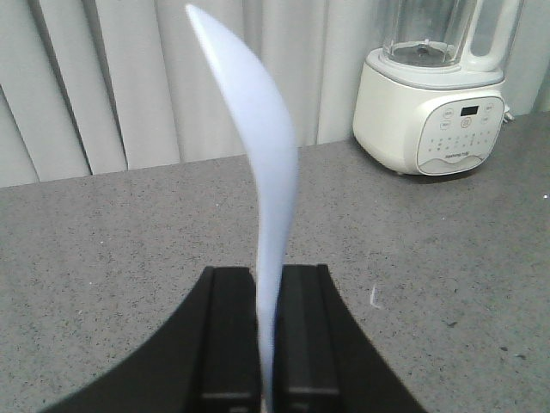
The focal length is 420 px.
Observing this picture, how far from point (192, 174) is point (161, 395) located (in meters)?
0.692

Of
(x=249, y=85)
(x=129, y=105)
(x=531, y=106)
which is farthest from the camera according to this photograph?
(x=531, y=106)

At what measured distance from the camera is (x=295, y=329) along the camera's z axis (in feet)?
0.299

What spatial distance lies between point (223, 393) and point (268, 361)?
0.018 meters

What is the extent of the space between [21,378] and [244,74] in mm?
465

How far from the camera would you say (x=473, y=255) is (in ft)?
1.904

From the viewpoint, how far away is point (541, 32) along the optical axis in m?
0.846

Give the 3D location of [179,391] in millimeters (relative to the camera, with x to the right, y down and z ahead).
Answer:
(-13, 31, 65)

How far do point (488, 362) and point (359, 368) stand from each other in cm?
45.5

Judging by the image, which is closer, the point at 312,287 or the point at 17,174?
the point at 312,287

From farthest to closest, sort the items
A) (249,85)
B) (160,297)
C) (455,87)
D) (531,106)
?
(531,106) → (455,87) → (160,297) → (249,85)

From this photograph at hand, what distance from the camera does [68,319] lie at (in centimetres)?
49.3

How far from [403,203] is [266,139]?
61.2cm

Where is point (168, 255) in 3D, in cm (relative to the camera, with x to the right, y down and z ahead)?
(-13.3, 9.1, 57.9)

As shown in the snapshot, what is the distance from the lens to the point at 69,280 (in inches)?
21.36

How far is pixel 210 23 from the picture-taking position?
0.343 ft

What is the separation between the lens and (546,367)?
0.443 m

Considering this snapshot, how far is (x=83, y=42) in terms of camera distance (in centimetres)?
61.7

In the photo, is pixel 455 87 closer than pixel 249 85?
No

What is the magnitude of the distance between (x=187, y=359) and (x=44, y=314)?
50.2 cm

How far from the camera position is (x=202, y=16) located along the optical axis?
10.5cm

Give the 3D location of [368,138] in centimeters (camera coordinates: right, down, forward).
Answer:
(17.9, -8.7, 74.5)

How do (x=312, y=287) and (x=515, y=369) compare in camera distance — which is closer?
(x=312, y=287)
